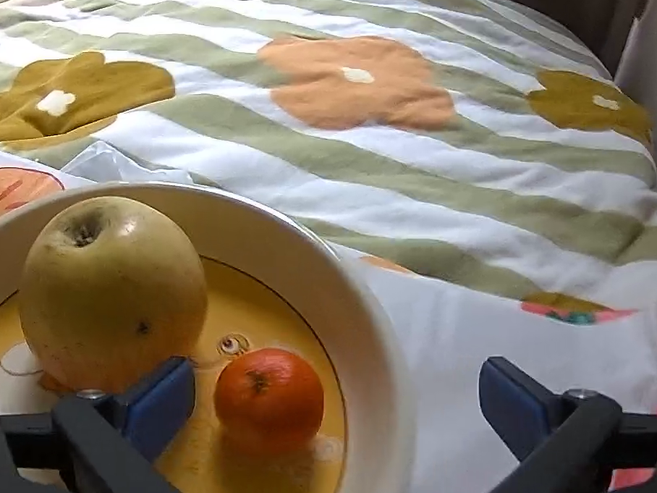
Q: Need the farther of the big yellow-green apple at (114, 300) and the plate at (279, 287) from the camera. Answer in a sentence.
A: The plate is more distant.
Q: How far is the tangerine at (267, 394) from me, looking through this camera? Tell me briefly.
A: Around 17.6 cm.
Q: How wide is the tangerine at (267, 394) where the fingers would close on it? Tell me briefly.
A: Close to 3.8 cm.
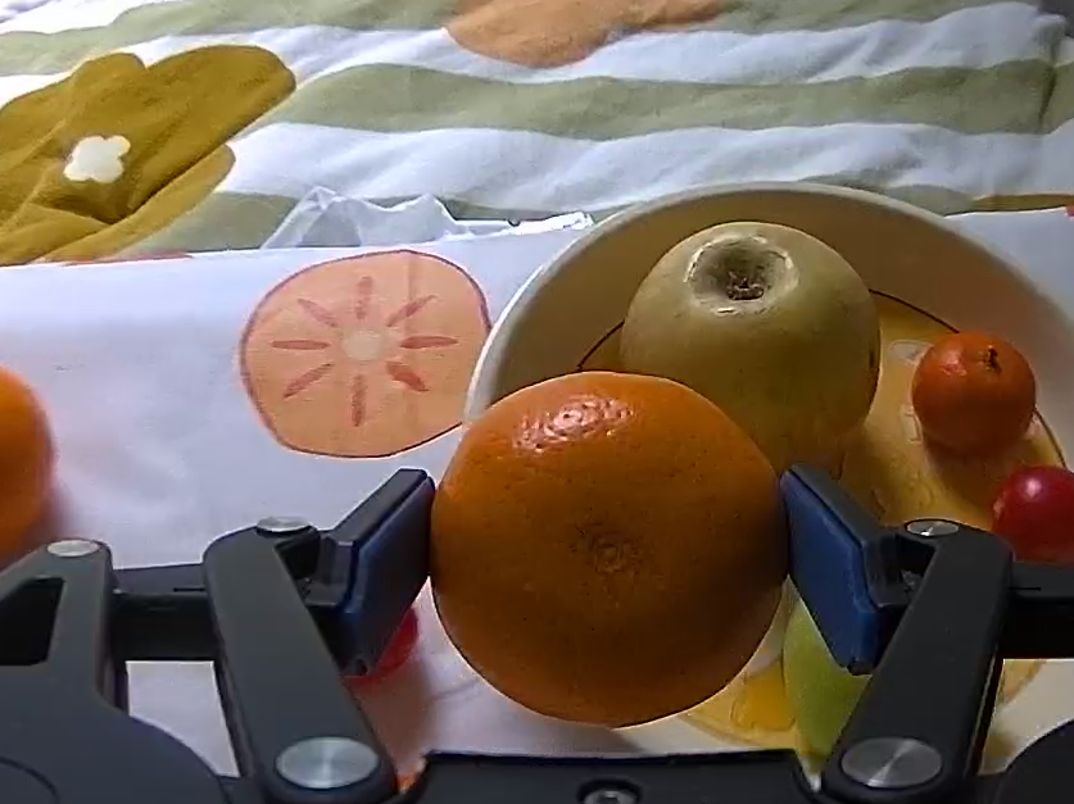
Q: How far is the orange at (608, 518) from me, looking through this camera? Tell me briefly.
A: Around 12.2 cm.
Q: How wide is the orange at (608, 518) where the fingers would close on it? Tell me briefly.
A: Close to 5.0 cm.
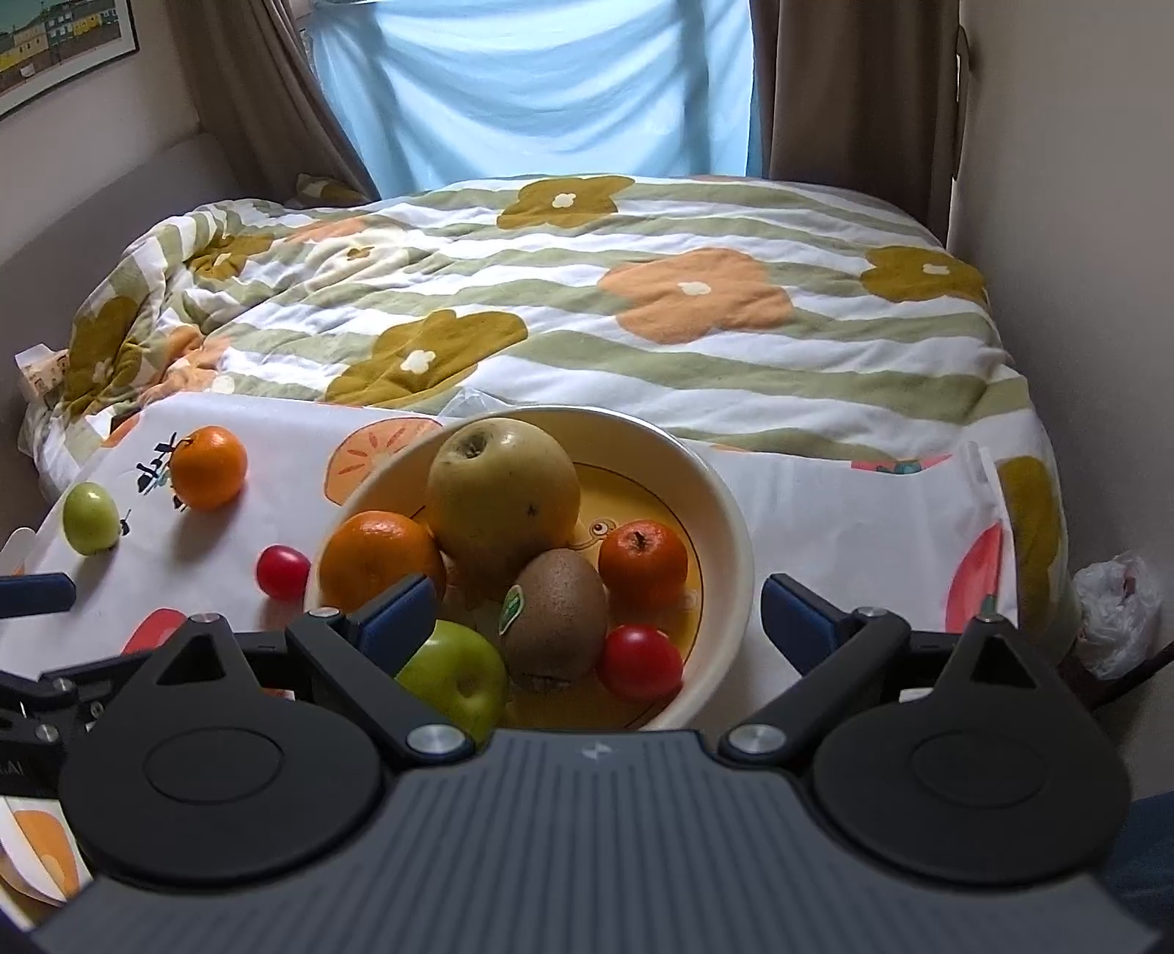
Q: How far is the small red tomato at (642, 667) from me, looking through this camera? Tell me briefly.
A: Around 19.3 cm.
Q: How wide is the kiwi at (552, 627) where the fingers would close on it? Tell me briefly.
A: Close to 4.1 cm.
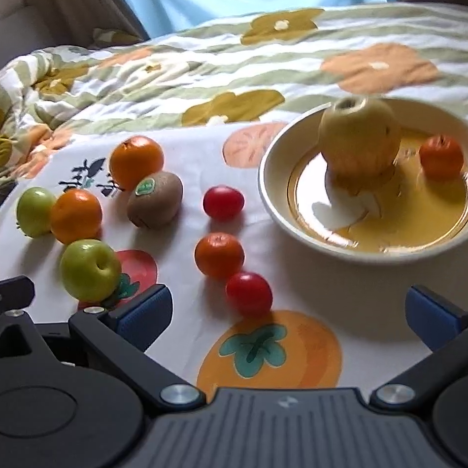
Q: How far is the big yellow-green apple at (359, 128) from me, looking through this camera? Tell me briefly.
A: Around 28.3 cm.
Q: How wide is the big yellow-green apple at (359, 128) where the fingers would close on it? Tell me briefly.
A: Close to 6.9 cm.
